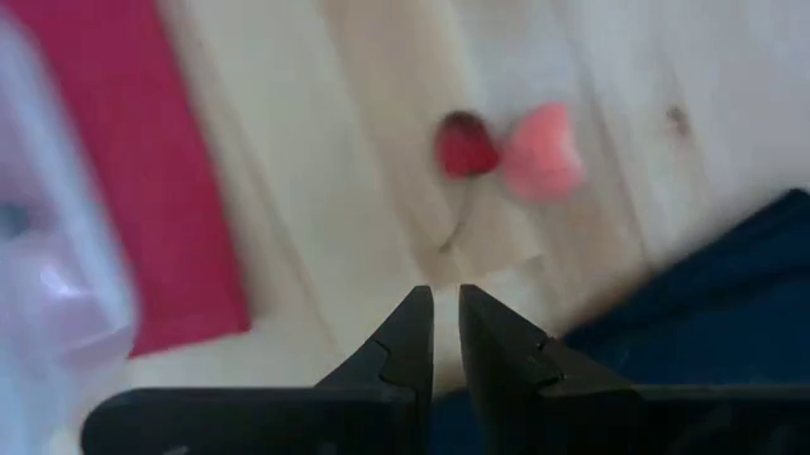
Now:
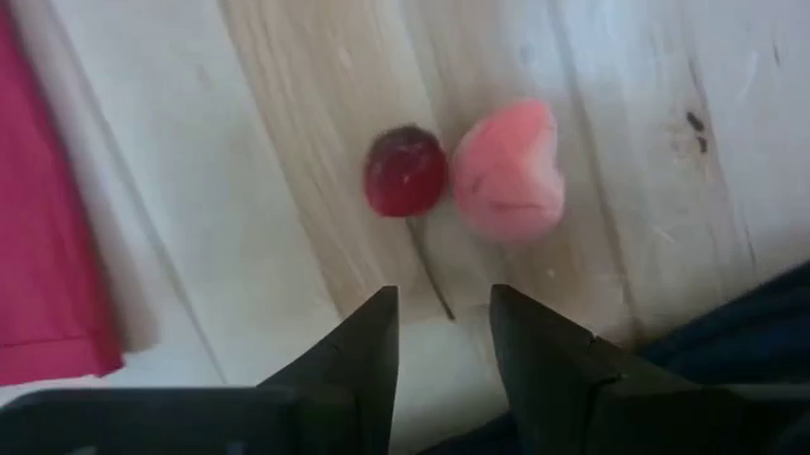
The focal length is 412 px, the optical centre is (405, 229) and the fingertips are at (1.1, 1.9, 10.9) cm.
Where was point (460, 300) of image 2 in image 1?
[515, 252]
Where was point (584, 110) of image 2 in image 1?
[598, 107]
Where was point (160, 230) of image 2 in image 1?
[283, 216]
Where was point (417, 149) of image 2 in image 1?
[476, 129]
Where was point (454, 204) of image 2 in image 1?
[507, 173]
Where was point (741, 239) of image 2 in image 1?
[714, 195]
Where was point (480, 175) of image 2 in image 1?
[524, 153]
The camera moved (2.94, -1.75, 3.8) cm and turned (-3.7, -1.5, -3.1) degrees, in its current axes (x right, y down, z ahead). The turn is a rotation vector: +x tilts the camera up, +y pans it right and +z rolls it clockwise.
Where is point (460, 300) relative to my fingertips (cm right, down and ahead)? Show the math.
Same point in image 1: (515, 252)
Lens distortion: small
Without the rotation = (515, 252) rotated by (3.7, 1.5, 3.1) degrees = (526, 232)
Disparity in y = 232 − 300 = -68 px
Pixels from centre = 232 − 229 = 3 px
Depth = (focal length × move down − pixels from centre × move ahead) / disparity = (412 × (-1.75) − 3 × 3.8) / (-68) = (-721 − 11.4) / (-68) = -732.4 / (-68) = 10.8 cm
Right of the camera = (x − centre x) × depth / focal length = (460 − 405) × 10.8 / 412 = 1.4 cm
Down from the camera = (y − centre y) × depth / focal length = (300 − 229) × 10.8 / 412 = 1.9 cm
Offset = (right, down, depth) − fingertips = (1.4, 1.9, 10.8) − (1.1, 1.9, 10.9) = (0.3, 0.0, -0.1) cm
Between the fingers? yes
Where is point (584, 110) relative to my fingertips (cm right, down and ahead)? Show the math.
Same point in image 1: (598, 107)
Lens distortion: small
Without the rotation = (598, 107) rotated by (3.7, 1.5, 3.1) degrees = (623, 87)
Disparity in x = 623 − 584 = 39 px
Pixels from centre = 623 − 405 = 218 px
Depth = (focal length × move right − pixels from centre × move ahead) / disparity = (412 × 2.94 − 218 × 3.8) / 39 = (1211.28 − 828.4) / 39 = 382.88 / 39 = 9.8 cm
Right of the camera = (x − centre x) × depth / focal length = (584 − 405) × 9.8 / 412 = 4.3 cm
Down from the camera = (y − centre y) × depth / focal length = (110 − 229) × 9.8 / 412 = -2.8 cm
Offset = (right, down, depth) − fingertips = (4.3, -2.8, 9.8) − (1.1, 1.9, 10.9) = (3.2, -4.7, -1.1) cm
Between the fingers? no
